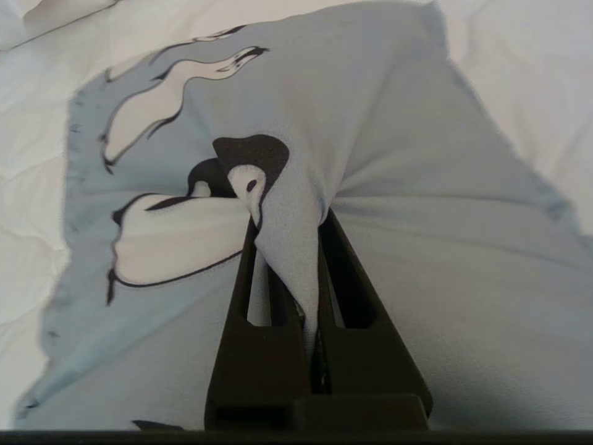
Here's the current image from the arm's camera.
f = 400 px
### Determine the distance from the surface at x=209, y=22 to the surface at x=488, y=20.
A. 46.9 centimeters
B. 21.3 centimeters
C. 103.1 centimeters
A. 46.9 centimeters

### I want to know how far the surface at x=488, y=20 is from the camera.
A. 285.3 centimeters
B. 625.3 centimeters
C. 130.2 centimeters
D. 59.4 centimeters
D. 59.4 centimeters

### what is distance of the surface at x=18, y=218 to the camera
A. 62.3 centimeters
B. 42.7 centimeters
A. 62.3 centimeters

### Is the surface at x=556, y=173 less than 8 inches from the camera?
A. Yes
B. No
B. No

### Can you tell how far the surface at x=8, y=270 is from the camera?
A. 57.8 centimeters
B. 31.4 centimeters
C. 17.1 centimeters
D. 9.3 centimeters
A. 57.8 centimeters

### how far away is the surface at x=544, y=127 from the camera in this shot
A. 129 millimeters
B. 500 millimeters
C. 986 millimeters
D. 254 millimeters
B. 500 millimeters

